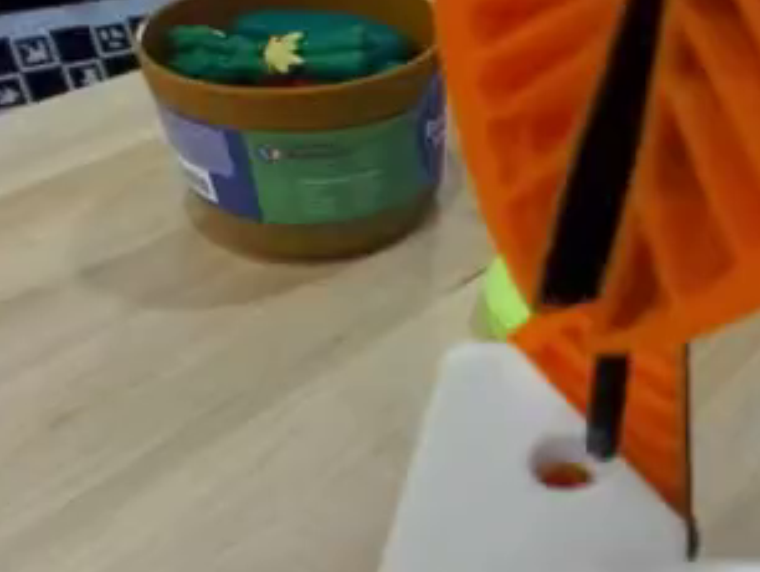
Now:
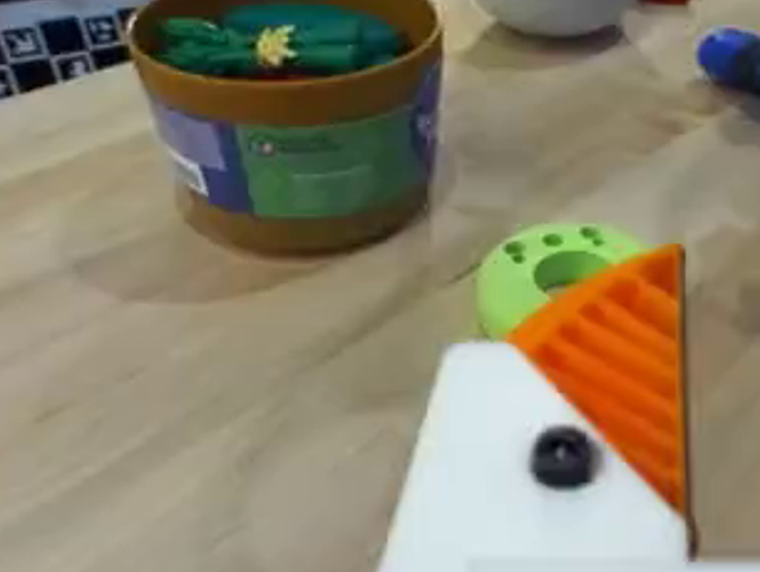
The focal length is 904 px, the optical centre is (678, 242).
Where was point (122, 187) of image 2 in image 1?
[133, 194]
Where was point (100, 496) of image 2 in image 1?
[112, 500]
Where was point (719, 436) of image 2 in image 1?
[726, 438]
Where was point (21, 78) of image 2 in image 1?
[33, 86]
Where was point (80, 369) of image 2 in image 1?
[92, 374]
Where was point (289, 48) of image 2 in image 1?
[296, 55]
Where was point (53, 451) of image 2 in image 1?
[66, 456]
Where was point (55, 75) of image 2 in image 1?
[67, 83]
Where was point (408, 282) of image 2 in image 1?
[416, 286]
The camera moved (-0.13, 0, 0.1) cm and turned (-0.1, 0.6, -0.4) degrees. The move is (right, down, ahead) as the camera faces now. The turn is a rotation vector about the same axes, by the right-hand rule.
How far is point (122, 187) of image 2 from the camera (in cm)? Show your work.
Match in image 1: (133, 194)
Lens distortion: small
Without the rotation = (133, 194) rotated by (0.1, -0.6, 0.4) degrees = (120, 188)
Parallax in x = 120 - 122 = -2 px, too small to triangulate
Estimated depth ≈ 47.6 cm
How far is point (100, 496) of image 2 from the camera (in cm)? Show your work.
Match in image 1: (112, 500)
Lens distortion: small
Without the rotation = (112, 500) rotated by (0.1, -0.6, 0.4) degrees = (97, 496)
Parallax in x = 97 - 100 = -3 px, too small to triangulate
Estimated depth ≈ 32.5 cm
